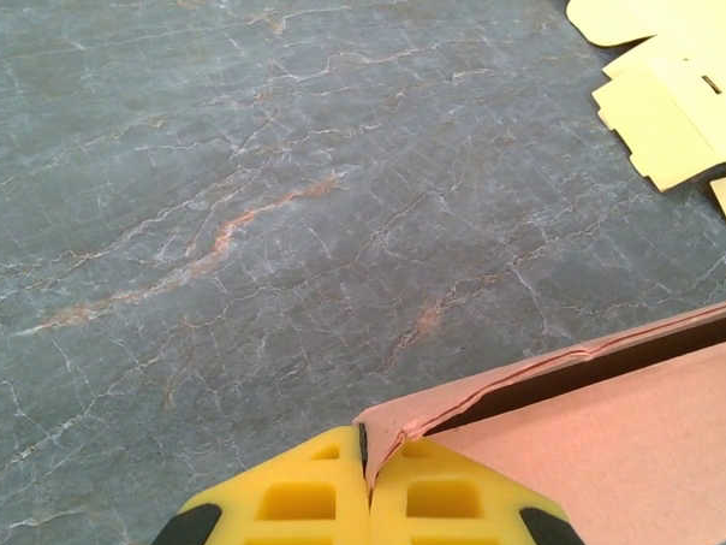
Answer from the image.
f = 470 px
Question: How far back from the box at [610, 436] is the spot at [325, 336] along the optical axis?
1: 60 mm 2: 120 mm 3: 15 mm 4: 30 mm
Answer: 2

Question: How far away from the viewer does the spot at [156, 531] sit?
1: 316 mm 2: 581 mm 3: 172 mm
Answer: 3

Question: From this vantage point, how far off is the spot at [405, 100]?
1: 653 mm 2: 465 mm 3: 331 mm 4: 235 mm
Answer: 3

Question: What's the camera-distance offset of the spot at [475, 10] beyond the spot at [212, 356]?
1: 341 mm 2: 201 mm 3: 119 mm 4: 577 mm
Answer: 2

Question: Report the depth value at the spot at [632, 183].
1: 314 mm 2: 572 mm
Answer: 1

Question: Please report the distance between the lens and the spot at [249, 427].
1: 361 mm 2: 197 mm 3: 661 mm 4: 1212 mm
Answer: 2

